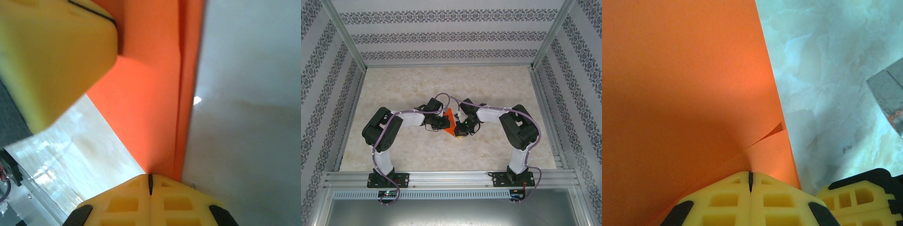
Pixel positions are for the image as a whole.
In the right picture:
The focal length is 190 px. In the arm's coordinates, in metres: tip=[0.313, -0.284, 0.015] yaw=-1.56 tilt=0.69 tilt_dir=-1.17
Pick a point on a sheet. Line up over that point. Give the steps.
Sheet: pixel (682, 94)
Where the gripper would land: (748, 180)
Error right in the image ≈ -0.031 m
Error up in the image ≈ 0.046 m
Image right, in the arm's axes = (cos(yaw), sin(yaw)) = (cos(-1.56), sin(-1.56)) = (0.011, -1.000)
Image up, in the arm's axes = (-sin(yaw), cos(yaw)) = (1.000, 0.011)
Move = error right × image right + error up × image up = -0.031 × (0.011, -1.000) + 0.046 × (1.000, 0.011) = (0.046, 0.032) m
Target = tip + move = (0.313, -0.284) + (0.046, 0.032) = (0.359, -0.252) m
Distance to move = √(0.046² + 0.032²) = 0.056 m
Lined up already (within 0.02 m)? 0.056 ≥ 0.02, so no
